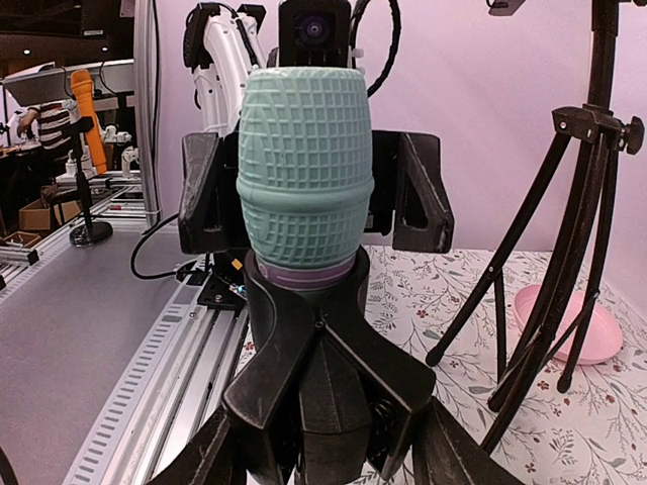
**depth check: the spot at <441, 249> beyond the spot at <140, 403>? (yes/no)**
no

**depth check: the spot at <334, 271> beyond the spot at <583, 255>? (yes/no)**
no

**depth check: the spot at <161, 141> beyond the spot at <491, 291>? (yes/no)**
yes

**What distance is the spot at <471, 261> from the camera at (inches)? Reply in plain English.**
Looking through the camera, the spot at <471, 261> is about 25.8 in away.

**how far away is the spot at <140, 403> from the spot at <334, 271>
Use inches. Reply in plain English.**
A straight line from the spot at <334, 271> to the spot at <140, 403> would be 12.9 in long.

